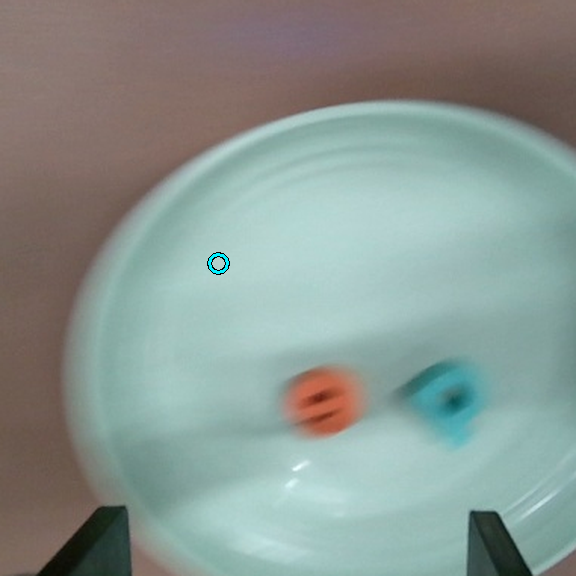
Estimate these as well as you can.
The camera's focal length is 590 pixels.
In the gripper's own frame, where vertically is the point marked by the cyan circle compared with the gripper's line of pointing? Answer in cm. Up by 7.1 centimeters.
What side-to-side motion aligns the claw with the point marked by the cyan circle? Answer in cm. Left by 3.0 centimeters.
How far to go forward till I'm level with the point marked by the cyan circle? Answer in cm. 3.9 centimeters.
